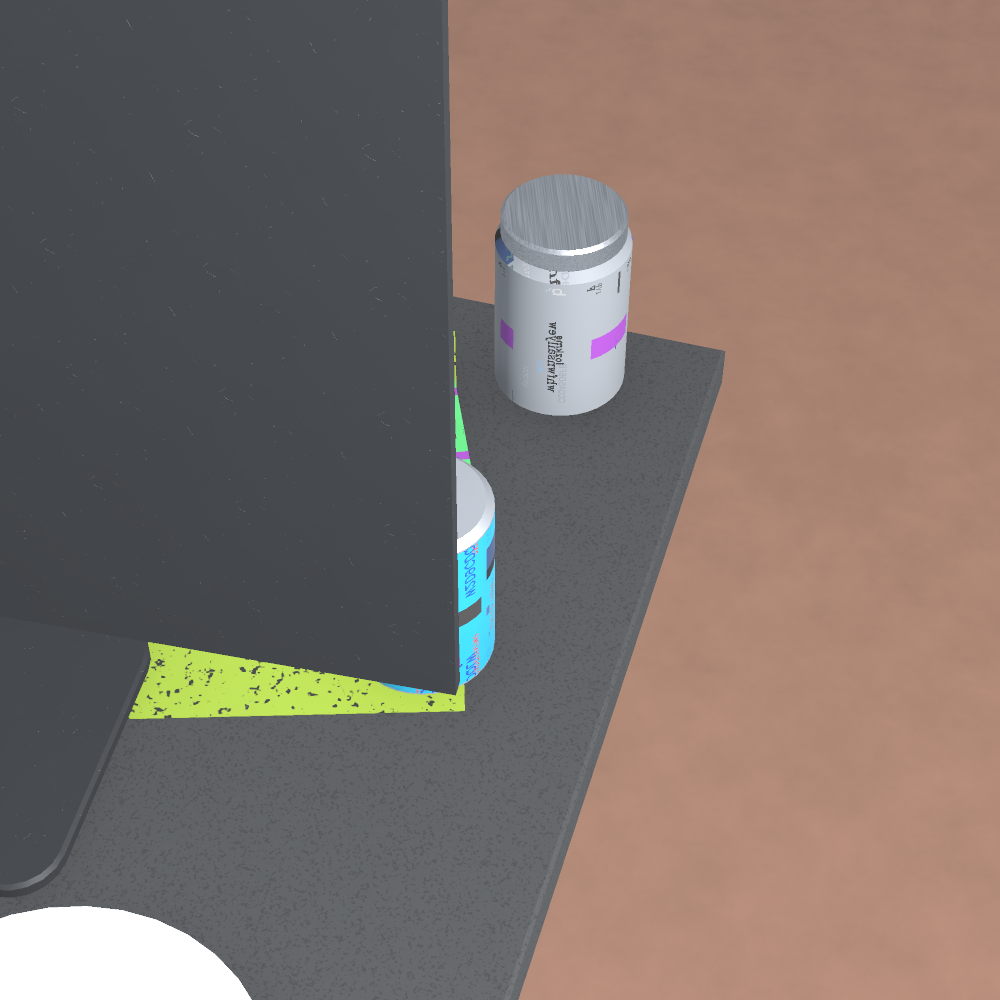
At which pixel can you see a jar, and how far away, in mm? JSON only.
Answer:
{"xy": [562, 294], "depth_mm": 1111}

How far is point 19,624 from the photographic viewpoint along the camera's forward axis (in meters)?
1.06

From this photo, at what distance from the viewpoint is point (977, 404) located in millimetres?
2164

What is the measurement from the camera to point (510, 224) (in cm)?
111.0

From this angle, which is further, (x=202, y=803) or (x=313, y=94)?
(x=202, y=803)

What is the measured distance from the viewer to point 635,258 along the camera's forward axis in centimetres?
232.8

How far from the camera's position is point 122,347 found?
2.596 ft

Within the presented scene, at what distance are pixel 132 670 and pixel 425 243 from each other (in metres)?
0.40

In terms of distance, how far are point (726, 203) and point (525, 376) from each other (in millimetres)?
1290

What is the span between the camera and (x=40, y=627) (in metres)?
1.06

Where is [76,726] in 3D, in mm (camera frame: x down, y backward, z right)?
(113, -1018, -212)

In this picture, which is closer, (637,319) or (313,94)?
(313,94)

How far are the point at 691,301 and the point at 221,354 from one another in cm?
153.8

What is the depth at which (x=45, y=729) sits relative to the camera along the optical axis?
1016mm

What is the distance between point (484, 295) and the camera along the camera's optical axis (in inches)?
89.87

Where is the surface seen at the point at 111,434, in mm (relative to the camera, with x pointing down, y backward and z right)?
(-27, -829, -158)

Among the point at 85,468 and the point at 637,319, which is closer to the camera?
the point at 85,468
